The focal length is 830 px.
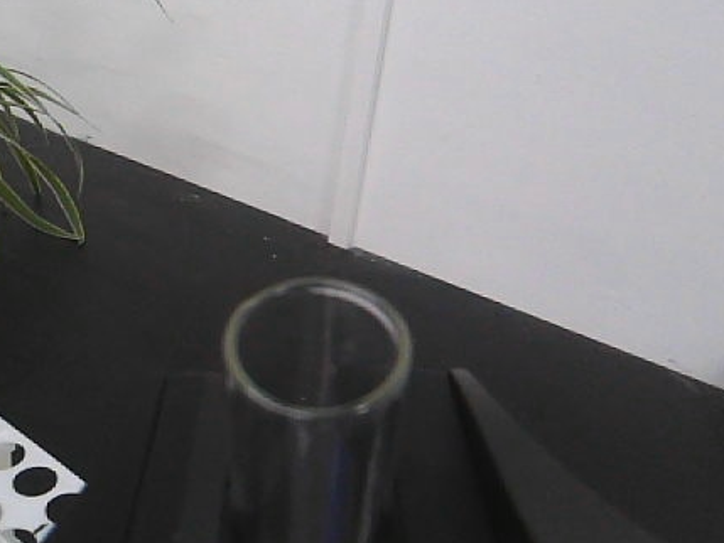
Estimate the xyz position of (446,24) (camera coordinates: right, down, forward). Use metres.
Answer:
(0.082, -0.241, 0.807)

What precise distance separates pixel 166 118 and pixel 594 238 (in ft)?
1.732

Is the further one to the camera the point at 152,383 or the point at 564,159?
the point at 564,159

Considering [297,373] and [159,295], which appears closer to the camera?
[297,373]

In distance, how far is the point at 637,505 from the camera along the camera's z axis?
65.7 centimetres

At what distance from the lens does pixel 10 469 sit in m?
0.450

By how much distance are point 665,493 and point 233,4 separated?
64.1cm

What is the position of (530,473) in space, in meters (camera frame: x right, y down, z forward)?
(0.017, 0.021, 0.091)

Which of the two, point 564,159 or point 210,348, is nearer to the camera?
point 210,348

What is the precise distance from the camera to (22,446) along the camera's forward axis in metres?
0.469

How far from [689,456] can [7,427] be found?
532 mm

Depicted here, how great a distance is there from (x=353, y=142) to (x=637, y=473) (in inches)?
16.75

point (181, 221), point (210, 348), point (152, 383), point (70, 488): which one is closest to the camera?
point (70, 488)

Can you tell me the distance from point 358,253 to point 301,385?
2.761 feet

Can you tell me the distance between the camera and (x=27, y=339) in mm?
703

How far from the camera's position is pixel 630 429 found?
0.739 meters

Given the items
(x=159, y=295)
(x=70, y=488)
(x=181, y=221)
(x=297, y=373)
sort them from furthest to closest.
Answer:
(x=181, y=221), (x=159, y=295), (x=70, y=488), (x=297, y=373)

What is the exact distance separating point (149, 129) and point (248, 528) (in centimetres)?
99.8

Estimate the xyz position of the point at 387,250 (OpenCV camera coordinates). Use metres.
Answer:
(0.028, -0.024, 0.936)

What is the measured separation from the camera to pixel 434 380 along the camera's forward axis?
0.120 meters

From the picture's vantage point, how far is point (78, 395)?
65.3 cm

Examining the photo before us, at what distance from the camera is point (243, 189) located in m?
0.999

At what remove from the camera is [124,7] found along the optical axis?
98.0 cm
